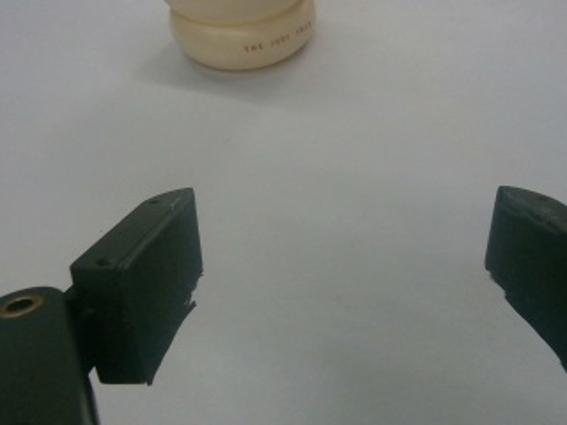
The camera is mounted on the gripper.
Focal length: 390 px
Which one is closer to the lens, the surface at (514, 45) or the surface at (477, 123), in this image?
The surface at (477, 123)
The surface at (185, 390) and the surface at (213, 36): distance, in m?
0.202 metres
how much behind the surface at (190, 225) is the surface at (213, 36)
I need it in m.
0.152 metres
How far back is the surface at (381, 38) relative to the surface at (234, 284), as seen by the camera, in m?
0.102 metres
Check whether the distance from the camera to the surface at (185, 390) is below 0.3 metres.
Yes
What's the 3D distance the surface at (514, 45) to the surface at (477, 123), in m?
0.091 metres
